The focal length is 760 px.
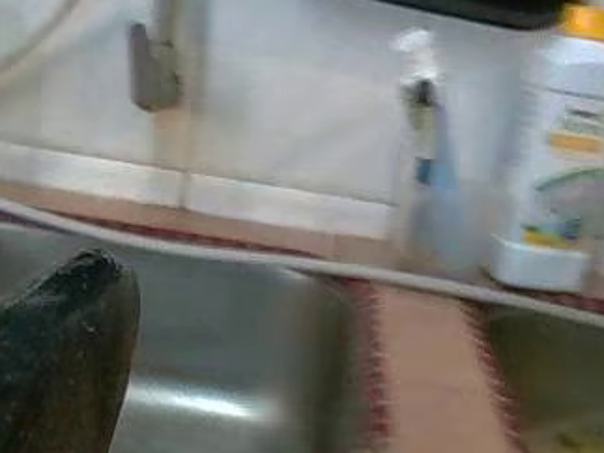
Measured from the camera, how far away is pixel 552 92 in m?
0.58

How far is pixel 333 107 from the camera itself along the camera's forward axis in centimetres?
66.7

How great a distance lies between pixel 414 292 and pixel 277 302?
0.367ft

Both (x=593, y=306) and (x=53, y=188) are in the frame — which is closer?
(x=593, y=306)

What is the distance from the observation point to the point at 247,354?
630mm

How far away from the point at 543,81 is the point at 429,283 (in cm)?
18.0

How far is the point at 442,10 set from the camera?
62.5 cm

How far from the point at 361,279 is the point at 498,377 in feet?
0.50

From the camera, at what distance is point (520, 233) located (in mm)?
603

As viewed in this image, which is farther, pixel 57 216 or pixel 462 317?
pixel 57 216

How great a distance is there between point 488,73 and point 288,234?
22.4 cm

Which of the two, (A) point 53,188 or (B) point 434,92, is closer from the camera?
(B) point 434,92

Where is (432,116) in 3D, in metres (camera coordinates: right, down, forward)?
(0.095, -0.080, 0.552)

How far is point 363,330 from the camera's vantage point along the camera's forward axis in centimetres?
49.7

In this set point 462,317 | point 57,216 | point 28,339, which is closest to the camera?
point 28,339

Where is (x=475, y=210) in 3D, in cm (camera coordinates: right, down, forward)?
(13.6, -1.2, 59.0)

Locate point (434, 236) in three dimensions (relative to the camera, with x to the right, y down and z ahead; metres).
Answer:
(0.102, 0.008, 0.580)

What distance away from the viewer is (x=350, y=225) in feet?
2.27

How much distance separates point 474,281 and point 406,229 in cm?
7.2

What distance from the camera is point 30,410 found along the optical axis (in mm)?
66

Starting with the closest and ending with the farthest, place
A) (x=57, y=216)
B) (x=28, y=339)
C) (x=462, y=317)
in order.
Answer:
1. (x=28, y=339)
2. (x=462, y=317)
3. (x=57, y=216)

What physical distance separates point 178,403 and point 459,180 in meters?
0.30

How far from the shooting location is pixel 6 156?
69.2cm
